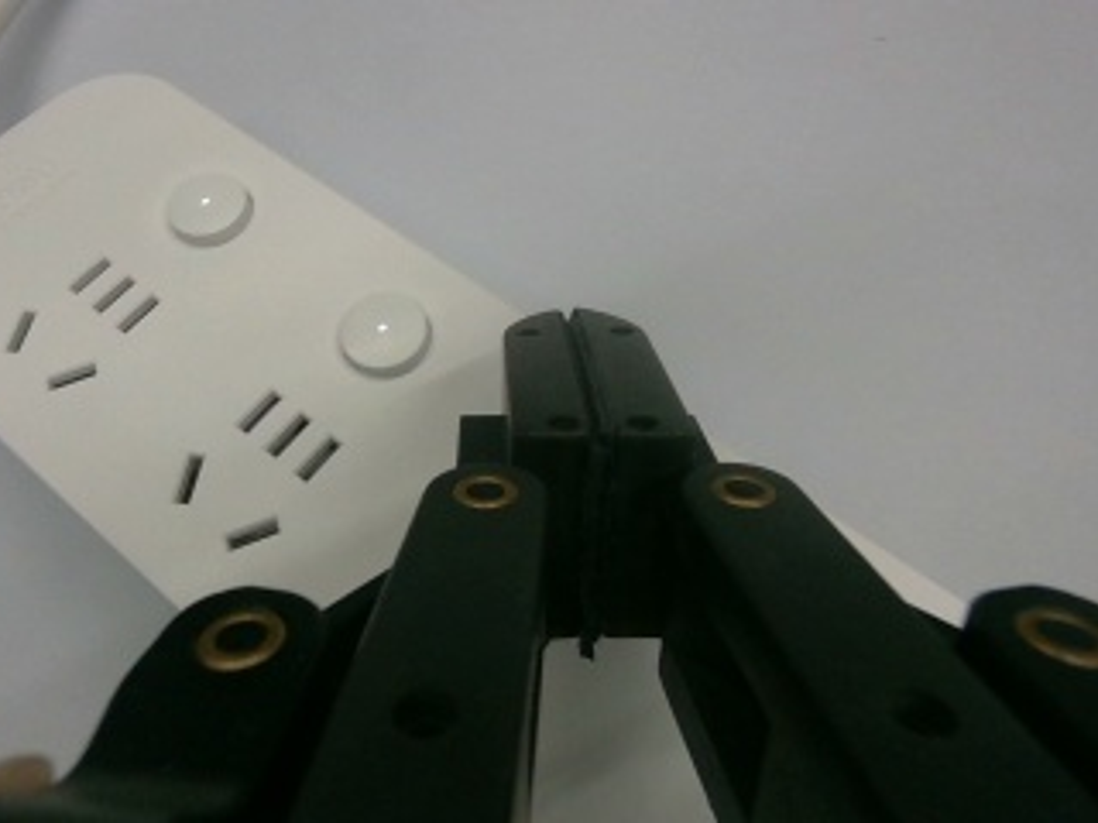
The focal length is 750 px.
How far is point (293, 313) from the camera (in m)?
0.12
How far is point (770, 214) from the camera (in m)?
0.17
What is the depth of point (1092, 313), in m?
0.16
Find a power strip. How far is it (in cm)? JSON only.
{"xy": [217, 351], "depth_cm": 12.2}
